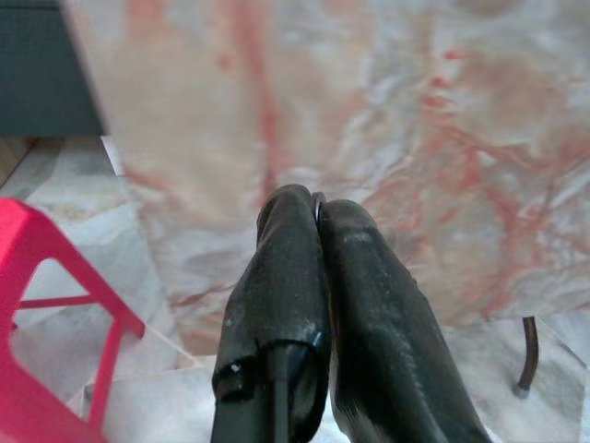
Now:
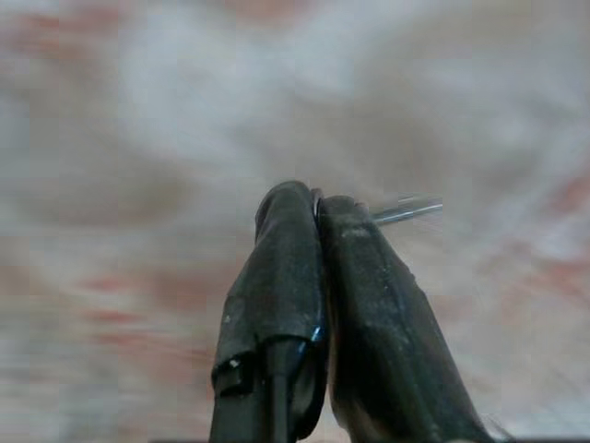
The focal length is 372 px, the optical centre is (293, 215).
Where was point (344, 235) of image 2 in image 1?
on the gripper
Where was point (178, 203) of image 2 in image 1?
[491, 31]
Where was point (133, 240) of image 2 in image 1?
[457, 52]
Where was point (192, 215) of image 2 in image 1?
[493, 41]
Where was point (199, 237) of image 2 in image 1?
[489, 59]
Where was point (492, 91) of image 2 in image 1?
out of view
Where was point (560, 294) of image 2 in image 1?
out of view
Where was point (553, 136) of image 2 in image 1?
out of view
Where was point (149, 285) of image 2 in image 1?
[446, 89]
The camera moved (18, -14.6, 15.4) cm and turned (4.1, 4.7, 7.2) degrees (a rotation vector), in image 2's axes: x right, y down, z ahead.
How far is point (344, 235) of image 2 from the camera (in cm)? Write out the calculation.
Same point in image 1: it moves with the camera, so can't triangulate
Depth by eye ≈ 6.9 cm
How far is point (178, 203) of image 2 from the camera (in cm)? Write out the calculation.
Same point in image 1: (491, 31)
Lens distortion: small
Corrected for the turn = (491, 31) rotated by (-4.1, -4.7, -7.2) degrees = (427, 49)
Shift in x = 427 − 178 = 249 px
Pixels from centre = 427 − 293 = 134 px
Depth = (focal length × move right − pixels from centre × move ahead) / shift = (372 × 18 − 134 × 15.4) / 249 = (6696 − 2063.6) / 249 = 4632.4 / 249 = 18.6 cm
